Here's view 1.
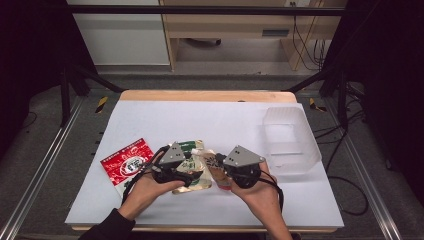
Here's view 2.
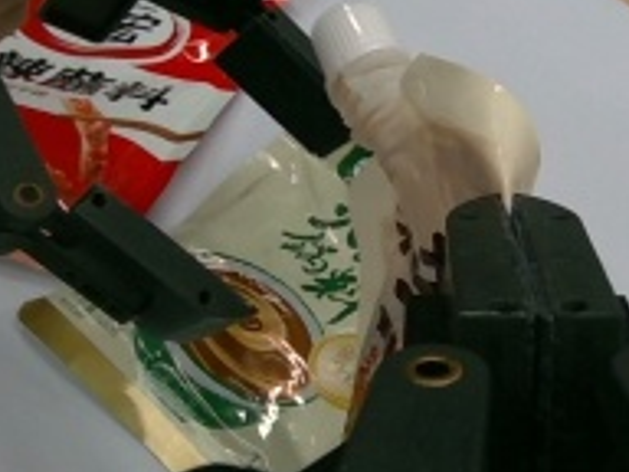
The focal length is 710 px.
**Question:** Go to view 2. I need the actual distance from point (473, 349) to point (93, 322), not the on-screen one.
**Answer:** 19.9 cm

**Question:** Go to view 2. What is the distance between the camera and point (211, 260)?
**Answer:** 26.9 cm

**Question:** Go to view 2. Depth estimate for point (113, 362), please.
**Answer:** 25.0 cm

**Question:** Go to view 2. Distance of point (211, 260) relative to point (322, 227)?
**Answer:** 4.8 cm

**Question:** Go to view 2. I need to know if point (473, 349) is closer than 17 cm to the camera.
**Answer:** yes

